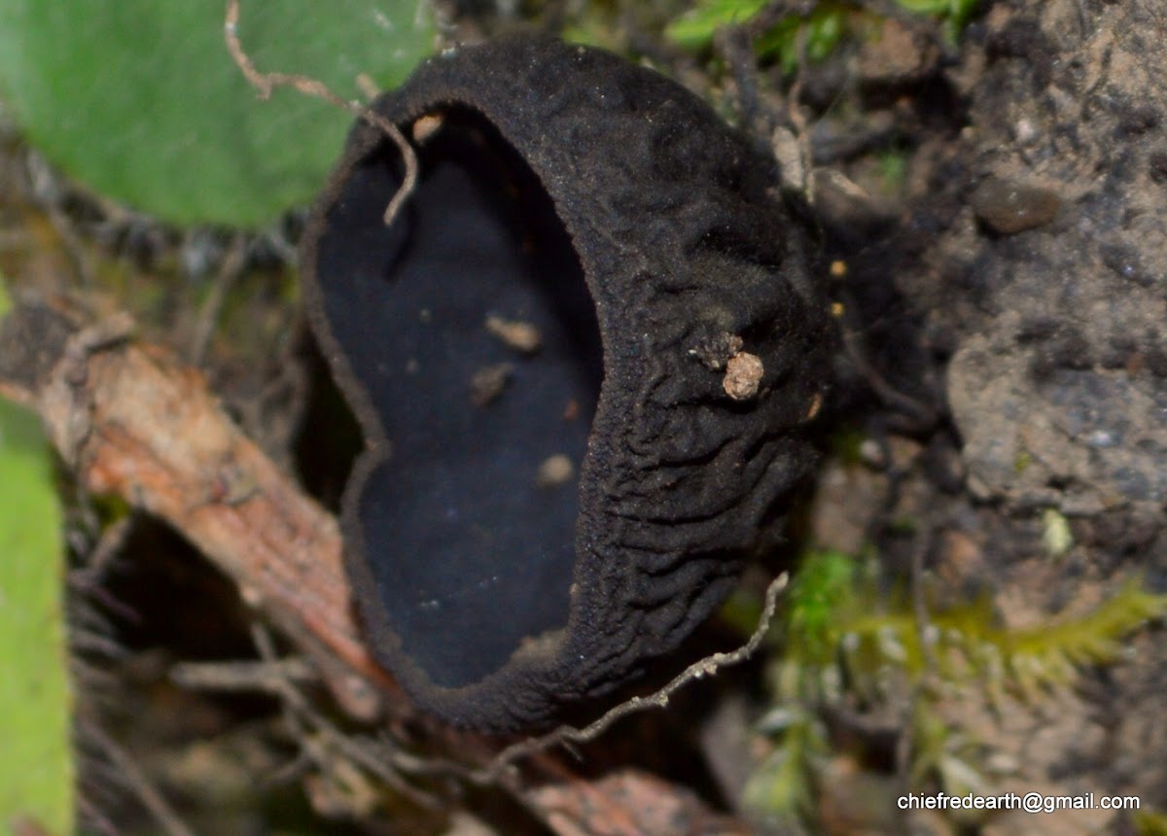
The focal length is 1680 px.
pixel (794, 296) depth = 8.3 cm
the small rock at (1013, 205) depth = 8.6 cm
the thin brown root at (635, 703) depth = 8.3 cm
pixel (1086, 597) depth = 9.3 cm
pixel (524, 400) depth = 10.0 cm
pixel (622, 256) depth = 7.6 cm
